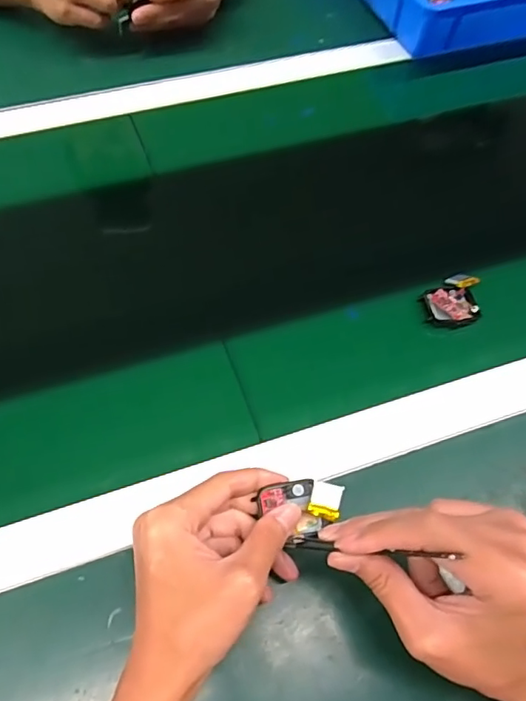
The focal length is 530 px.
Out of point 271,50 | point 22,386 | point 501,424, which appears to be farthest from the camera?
point 22,386

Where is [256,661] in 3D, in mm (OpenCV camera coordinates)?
(-5, 196, 323)

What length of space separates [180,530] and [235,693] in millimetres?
117

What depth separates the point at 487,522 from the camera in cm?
28.5

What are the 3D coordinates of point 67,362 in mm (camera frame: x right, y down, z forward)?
(-373, 25, 977)

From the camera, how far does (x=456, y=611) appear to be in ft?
0.88

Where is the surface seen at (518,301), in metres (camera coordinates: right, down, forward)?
(0.314, -0.059, 0.687)

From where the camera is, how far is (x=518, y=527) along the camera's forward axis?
0.28 metres

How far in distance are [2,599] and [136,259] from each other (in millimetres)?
770

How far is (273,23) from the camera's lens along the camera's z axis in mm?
711

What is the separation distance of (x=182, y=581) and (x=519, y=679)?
18.0cm

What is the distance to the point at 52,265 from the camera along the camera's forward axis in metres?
0.96

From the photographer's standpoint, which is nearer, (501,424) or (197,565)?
(197,565)

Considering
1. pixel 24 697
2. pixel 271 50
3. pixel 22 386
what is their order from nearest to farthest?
pixel 24 697 < pixel 271 50 < pixel 22 386

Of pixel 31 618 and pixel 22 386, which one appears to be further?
pixel 22 386

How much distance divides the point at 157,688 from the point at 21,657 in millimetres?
109

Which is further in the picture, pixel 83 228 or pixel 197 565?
pixel 83 228

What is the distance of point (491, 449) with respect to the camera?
0.40 meters

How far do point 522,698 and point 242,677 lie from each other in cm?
15.5

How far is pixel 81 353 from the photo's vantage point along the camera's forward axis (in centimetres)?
98.8

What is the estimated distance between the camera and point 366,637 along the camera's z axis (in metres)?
0.33

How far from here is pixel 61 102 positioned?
0.59 metres

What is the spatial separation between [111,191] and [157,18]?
1.347 feet
